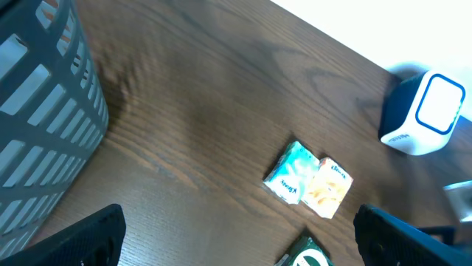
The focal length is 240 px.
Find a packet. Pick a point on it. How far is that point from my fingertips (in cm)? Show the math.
Where the fingertips would meet: pixel (235, 218), depth ≈ 9.5 cm
Packet: pixel (292, 174), depth ≈ 33.0 cm
Ahead = object depth − fingertip depth = 33.0 − 9.5 = 23.5 cm
Right of the fingertips ≈ 7.6 cm
Down from the fingertips ≈ 2.2 cm
Distance = √(ahead² + right² + down²) = √(23.5² + 7.6² + 2.2²) = 24.8 cm
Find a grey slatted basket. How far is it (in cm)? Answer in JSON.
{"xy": [53, 104], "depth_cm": 18.4}
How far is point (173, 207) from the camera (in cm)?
31.1
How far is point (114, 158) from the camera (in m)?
0.307
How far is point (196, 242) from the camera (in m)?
0.309
